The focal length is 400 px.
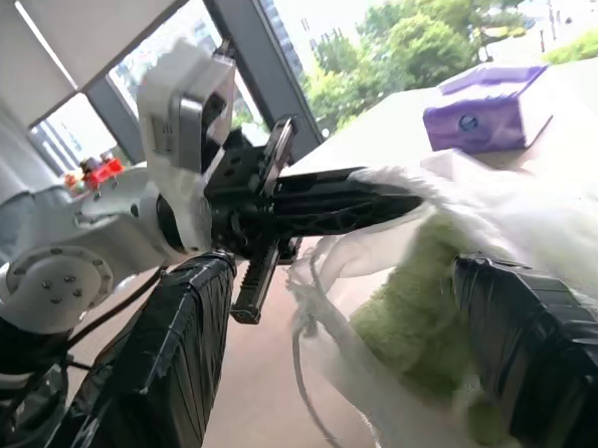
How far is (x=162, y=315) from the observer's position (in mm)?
67

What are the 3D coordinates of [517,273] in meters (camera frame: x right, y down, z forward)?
(0.043, 0.010, 0.078)

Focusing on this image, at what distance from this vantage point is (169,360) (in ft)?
0.197

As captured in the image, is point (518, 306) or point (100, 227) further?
point (100, 227)

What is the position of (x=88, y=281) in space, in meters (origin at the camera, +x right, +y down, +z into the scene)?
(-0.118, 0.032, 0.221)

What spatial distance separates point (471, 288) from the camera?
9.0 centimetres

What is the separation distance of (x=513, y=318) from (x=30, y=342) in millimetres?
257

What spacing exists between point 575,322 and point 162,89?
14.1cm

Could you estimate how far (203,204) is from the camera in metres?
0.185

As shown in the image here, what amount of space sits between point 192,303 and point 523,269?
67 millimetres

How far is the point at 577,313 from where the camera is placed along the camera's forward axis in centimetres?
6.5

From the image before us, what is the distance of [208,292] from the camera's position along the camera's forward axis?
81mm

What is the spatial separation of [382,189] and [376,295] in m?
0.052

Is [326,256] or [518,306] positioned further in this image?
[326,256]

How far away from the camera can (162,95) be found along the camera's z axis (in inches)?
5.72

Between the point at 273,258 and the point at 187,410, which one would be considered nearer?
the point at 187,410

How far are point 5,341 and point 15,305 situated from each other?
0.081 feet

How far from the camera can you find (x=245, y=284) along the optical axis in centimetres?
18.4

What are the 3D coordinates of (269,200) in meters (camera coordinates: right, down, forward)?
(-0.014, -0.011, 0.187)

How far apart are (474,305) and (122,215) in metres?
0.180

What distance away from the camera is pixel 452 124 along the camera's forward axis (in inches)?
18.06
